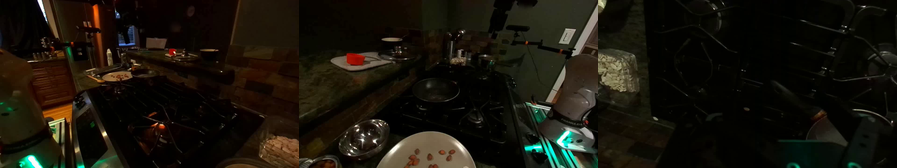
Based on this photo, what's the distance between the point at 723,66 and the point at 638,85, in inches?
13.3 in
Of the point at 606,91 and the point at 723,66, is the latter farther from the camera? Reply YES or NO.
NO
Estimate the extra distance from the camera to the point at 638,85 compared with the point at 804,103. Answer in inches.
7.5 in
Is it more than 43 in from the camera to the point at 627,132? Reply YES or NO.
NO
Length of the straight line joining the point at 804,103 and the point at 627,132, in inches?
23.9 in
